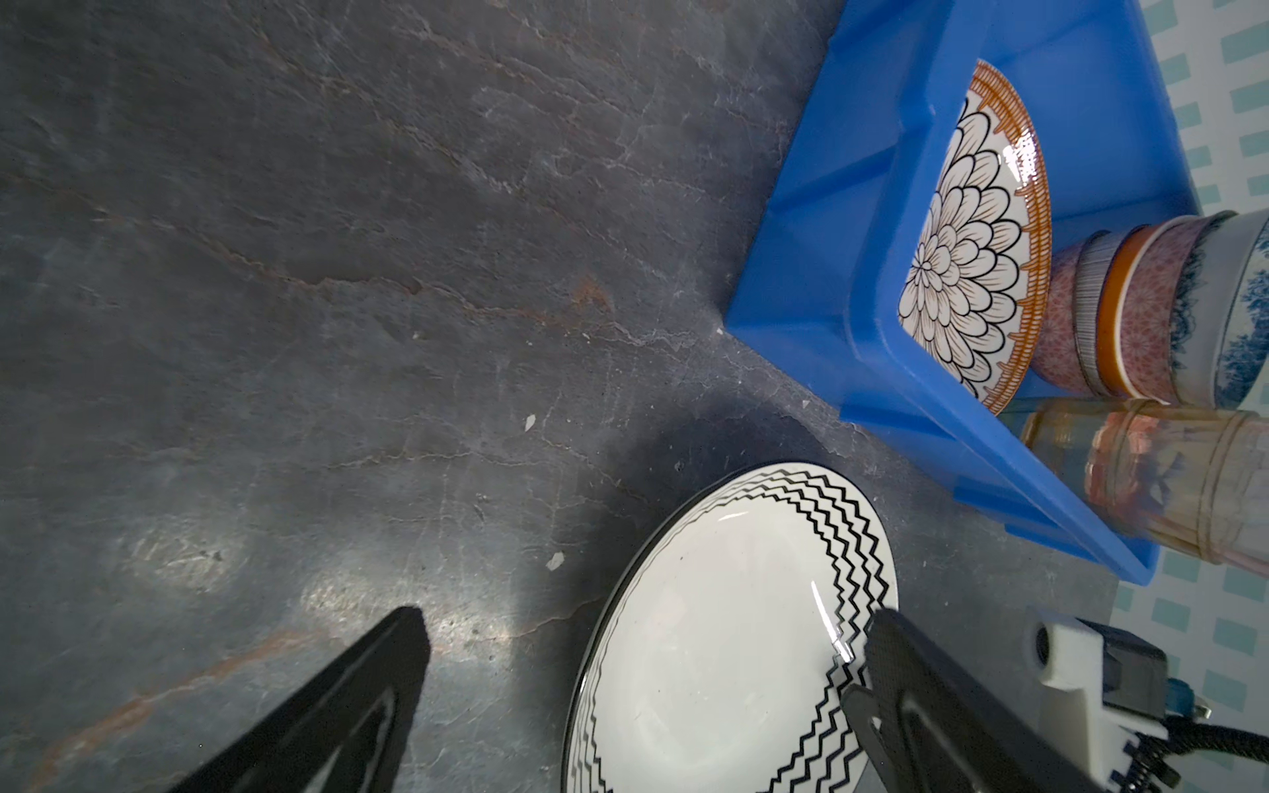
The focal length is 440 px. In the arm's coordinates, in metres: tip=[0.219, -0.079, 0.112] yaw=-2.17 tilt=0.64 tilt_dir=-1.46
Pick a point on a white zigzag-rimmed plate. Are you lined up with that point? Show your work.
White zigzag-rimmed plate: pixel (720, 653)
Where the gripper would land if lowered vertically: (512, 498)
Offset right in the image ≈ 0.099 m
Offset up in the image ≈ -0.087 m
Image right, in the arm's axes = (cos(yaw), sin(yaw)) = (cos(-2.17), sin(-2.17)) = (-0.564, -0.826)
Image up, in the arm's axes = (-sin(yaw), cos(yaw)) = (0.826, -0.564)
Move = offset right · image right + offset up · image up = 0.099 · (-0.564, -0.826) + (-0.087) · (0.826, -0.564) = (-0.128, -0.033) m
Goal = tip + move = (0.219, -0.079) + (-0.128, -0.033) = (0.091, -0.112) m
Distance to move = √((-0.128)² + (-0.033)²) = 0.132 m
Lined up (within 0.02 m)? 0.132 ≥ 0.02, so no
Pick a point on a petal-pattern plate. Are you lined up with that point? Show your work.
Petal-pattern plate: pixel (975, 241)
Where the gripper would land if lowered vertically: (512, 498)
Offset right in the image ≈ 0.331 m
Offset up in the image ≈ 0.132 m
Image right, in the arm's axes = (cos(yaw), sin(yaw)) = (cos(-2.17), sin(-2.17)) = (-0.564, -0.826)
Image up, in the arm's axes = (-sin(yaw), cos(yaw)) = (0.826, -0.564)
Move = offset right · image right + offset up · image up = 0.331 · (-0.564, -0.826) + 0.132 · (0.826, -0.564) = (-0.078, -0.348) m
Goal = tip + move = (0.219, -0.079) + (-0.078, -0.348) = (0.141, -0.427) m
Distance to move = √((-0.078)² + (-0.348)²) = 0.357 m
Lined up (within 0.02 m)? 0.357 ≥ 0.02, so no
